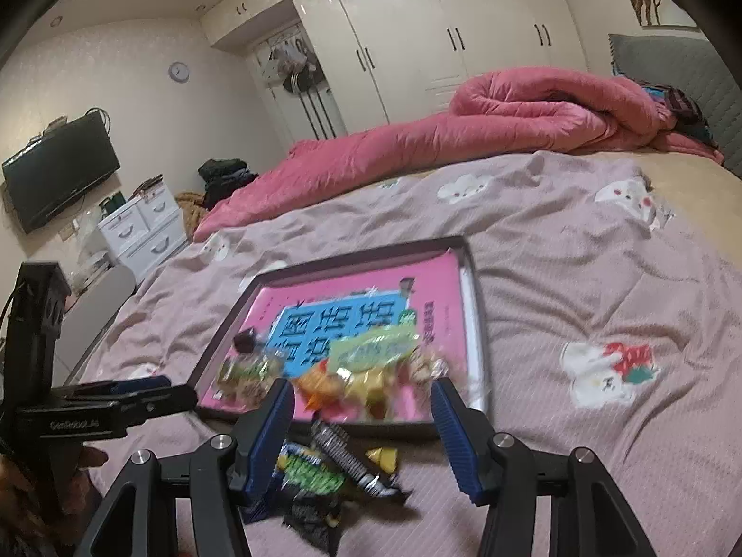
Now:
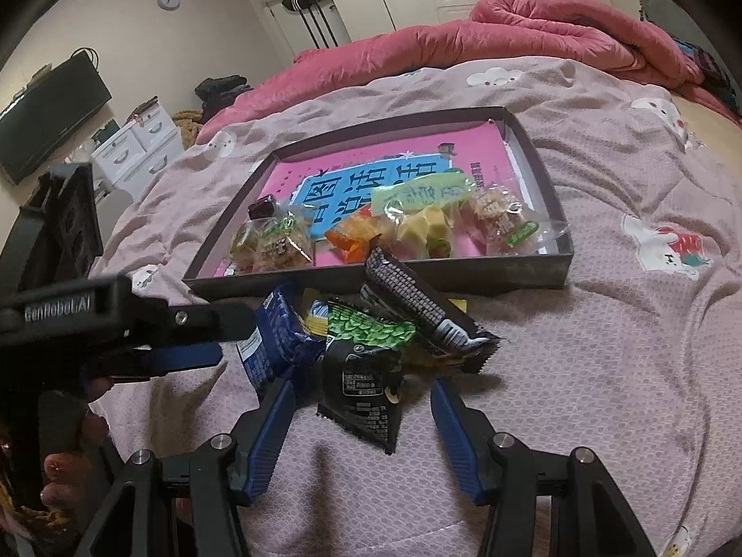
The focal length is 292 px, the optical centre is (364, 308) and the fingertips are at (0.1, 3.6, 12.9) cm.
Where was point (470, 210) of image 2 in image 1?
[407, 370]
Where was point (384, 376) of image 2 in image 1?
[322, 510]
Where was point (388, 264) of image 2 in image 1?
[327, 430]
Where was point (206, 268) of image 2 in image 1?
[198, 389]
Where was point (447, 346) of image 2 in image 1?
[367, 493]
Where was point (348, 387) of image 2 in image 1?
[296, 515]
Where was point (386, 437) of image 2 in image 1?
[327, 548]
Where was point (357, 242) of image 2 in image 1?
[314, 395]
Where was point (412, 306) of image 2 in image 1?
[342, 465]
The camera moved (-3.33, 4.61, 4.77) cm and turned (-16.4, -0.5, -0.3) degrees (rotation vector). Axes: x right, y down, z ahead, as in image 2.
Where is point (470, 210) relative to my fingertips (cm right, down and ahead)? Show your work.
Same point in image 1: (407, 370)
Lens distortion: too large to triangulate
Depth by eye ≈ 16.8 cm
Right of the camera ≈ 6.6 cm
Down from the camera ≈ -6.2 cm
From the fingertips = (right, down, depth) − fingertips = (6.6, -6.2, 16.8) − (0.1, 3.6, 12.9) = (6.5, -9.8, 3.9) cm
Between the fingers? no
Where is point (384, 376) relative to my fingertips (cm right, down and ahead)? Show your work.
Same point in image 1: (322, 510)
Lens distortion: too large to triangulate
Depth by eye ≈ 13.1 cm
Right of the camera = (x − centre x) × depth / focal length = (384 − 364) × 13.1 / 292 = 0.9 cm
Down from the camera = (y − centre y) × depth / focal length = (376 − 308) × 13.1 / 292 = 3.1 cm
From the fingertips = (right, down, depth) − fingertips = (0.9, 3.1, 13.1) − (0.1, 3.6, 12.9) = (0.8, -0.5, 0.2) cm
Between the fingers? yes
